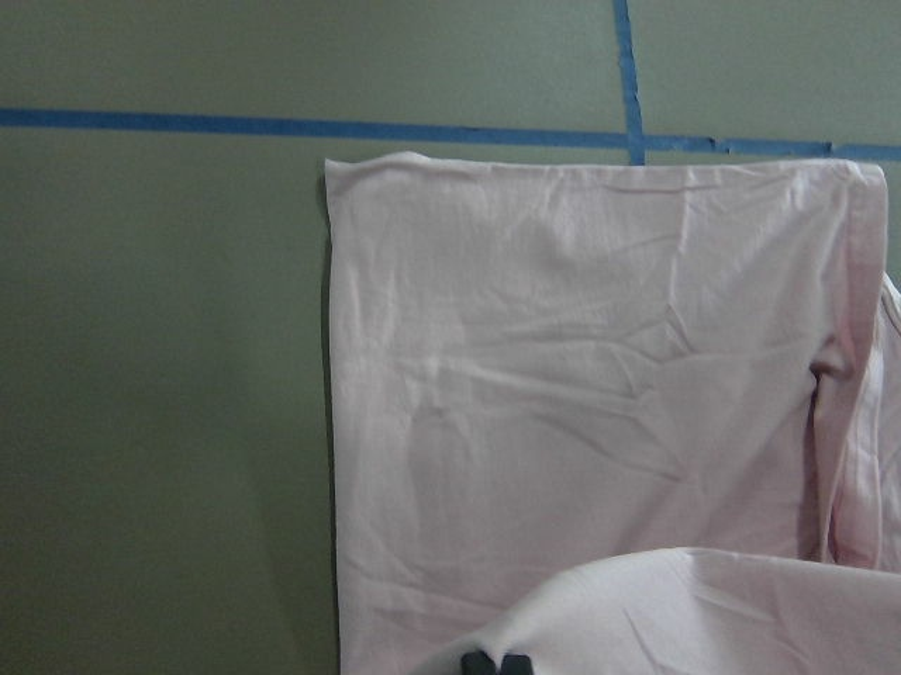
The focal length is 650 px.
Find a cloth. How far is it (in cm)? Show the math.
Pixel: (596, 362)
Opposite edges: (333, 415), (870, 402)
Size in the image = √((870 - 333)² + (415 - 402)²) = 537 px
Physical size ≈ 30.4 cm
Depth = focal length × physical size / size in the image = 650 × 30.4 / 537 = 36.8 cm
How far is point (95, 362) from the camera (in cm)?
32.4
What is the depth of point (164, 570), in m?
0.31
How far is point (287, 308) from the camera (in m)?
0.34
